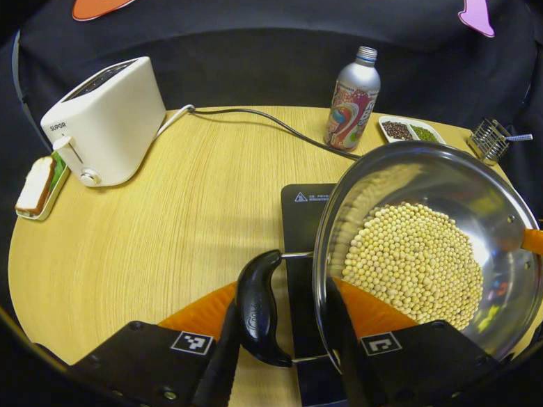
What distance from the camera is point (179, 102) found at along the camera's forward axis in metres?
0.465

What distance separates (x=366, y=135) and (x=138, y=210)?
0.383 metres

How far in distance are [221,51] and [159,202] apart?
38.0 centimetres

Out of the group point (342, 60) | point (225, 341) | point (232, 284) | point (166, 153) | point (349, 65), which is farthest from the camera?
point (342, 60)

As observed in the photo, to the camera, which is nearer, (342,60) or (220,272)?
(220,272)

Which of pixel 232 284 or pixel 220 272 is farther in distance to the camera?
pixel 220 272

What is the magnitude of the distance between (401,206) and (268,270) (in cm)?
15.5

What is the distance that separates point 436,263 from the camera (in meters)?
0.162

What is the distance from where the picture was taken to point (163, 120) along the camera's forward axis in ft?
1.254

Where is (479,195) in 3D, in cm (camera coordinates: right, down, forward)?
(22.4, -0.4, 16.3)

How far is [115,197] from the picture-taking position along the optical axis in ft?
0.890

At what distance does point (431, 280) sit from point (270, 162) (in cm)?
26.1

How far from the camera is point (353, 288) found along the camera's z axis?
120mm

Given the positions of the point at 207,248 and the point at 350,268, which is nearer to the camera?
the point at 350,268

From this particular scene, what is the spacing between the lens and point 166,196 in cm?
27.8

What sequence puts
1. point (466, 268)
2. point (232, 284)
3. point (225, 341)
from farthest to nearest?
1. point (466, 268)
2. point (232, 284)
3. point (225, 341)

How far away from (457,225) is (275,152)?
27.2 cm

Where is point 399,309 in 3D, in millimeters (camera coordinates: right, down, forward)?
(101, 101, 141)

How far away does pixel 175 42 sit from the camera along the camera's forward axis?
327 millimetres

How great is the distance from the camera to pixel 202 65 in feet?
1.280

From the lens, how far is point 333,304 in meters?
0.105

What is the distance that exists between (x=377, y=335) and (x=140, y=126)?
0.389m

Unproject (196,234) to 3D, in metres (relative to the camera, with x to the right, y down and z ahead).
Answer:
(-0.088, 0.042, 0.248)
